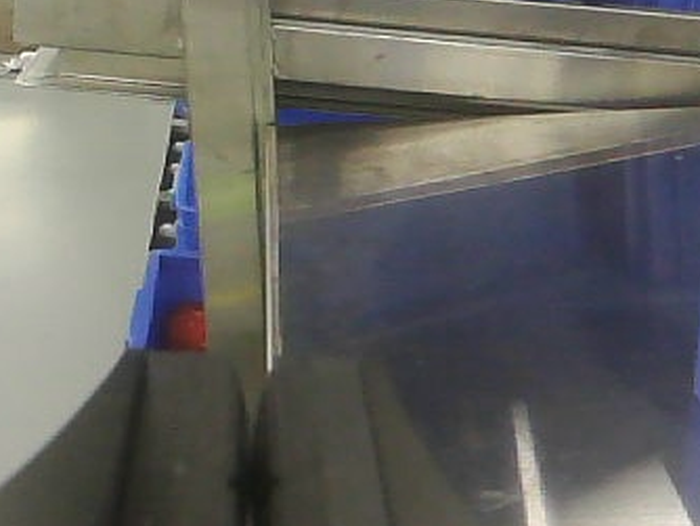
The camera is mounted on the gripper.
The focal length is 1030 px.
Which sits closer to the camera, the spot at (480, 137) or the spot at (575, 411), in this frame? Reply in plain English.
The spot at (575, 411) is closest.
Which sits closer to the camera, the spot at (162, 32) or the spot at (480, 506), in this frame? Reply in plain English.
The spot at (480, 506) is closest.
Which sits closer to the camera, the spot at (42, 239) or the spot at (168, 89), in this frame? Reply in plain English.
The spot at (168, 89) is closest.
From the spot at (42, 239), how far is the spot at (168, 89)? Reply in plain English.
Approximately 172.6 cm.
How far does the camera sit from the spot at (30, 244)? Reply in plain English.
235.0 cm, roughly.
